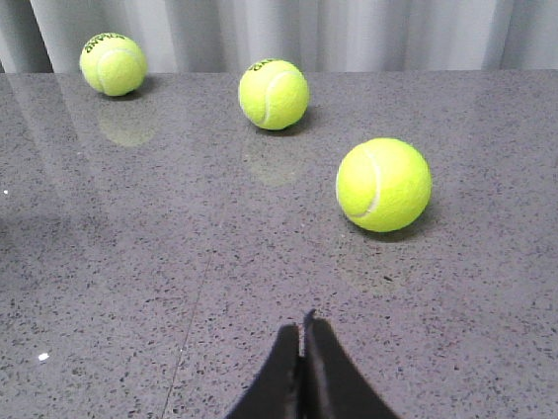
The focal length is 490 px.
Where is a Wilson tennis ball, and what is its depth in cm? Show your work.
Location: (114, 64)
Edge pixels: (99, 91), (126, 37)
Apparent span = √((126 - 99)² + (91 - 37)²) = 60 px
True span ≈ 6.5 cm
Depth = focal length · true span / apparent span = 490 · 6.5 / 60 = 53.1 cm
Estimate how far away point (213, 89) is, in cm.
57.3
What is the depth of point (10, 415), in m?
0.25
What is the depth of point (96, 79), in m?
0.53
